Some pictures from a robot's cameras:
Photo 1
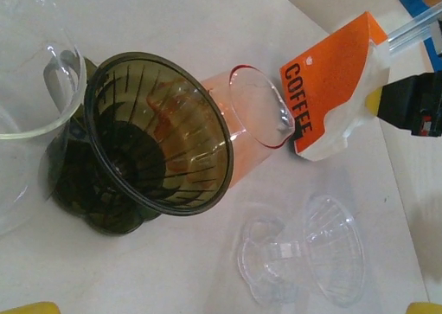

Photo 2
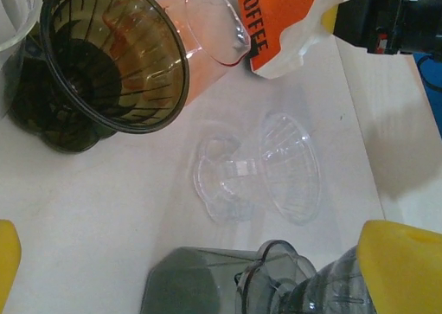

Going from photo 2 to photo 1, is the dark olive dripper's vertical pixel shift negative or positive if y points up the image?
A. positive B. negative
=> B
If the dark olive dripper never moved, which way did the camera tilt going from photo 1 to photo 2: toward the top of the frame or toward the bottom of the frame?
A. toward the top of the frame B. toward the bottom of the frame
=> B
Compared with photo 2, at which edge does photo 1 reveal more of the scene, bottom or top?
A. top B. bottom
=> A
